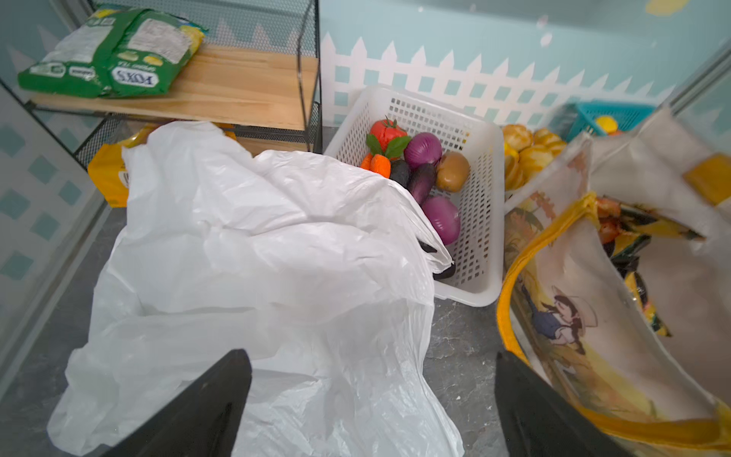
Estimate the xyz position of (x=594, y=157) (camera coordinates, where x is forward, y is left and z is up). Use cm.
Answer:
(28.1, -24.7, 6.4)

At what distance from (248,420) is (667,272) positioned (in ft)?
1.56

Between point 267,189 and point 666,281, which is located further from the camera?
point 666,281

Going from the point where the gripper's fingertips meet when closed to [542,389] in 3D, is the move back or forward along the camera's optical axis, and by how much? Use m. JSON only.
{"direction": "back", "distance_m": 0.021}

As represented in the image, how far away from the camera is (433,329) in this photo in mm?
364

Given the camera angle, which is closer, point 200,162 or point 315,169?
point 200,162

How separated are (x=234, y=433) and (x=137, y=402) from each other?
0.23m

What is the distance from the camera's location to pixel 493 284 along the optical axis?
0.29 m

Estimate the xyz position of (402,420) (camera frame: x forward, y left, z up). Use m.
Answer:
(0.205, -0.026, -0.150)

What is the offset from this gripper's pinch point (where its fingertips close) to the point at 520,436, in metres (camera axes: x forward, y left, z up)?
(-0.014, -0.048, -0.012)

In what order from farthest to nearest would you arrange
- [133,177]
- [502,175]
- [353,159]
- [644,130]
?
[353,159]
[502,175]
[644,130]
[133,177]

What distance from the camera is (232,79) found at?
1.088 ft

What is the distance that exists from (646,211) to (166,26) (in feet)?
1.89

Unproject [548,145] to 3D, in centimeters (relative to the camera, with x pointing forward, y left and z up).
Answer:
(59.8, -41.7, 16.5)

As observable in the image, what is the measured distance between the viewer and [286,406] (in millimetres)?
252

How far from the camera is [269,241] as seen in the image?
21.5 centimetres

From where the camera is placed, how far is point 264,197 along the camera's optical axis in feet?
0.73

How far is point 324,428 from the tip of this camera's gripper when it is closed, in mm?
195

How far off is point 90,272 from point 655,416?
2.039ft

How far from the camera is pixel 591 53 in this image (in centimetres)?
52.7

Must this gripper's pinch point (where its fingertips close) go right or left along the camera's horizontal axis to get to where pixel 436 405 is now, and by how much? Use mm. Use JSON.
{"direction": "right", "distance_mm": 54}

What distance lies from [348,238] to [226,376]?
129 millimetres

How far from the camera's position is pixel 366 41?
1.583 ft

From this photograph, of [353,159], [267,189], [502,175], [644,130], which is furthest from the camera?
[353,159]

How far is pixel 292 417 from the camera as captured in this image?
0.24 m

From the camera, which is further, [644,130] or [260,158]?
[644,130]

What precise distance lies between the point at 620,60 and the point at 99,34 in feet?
2.88
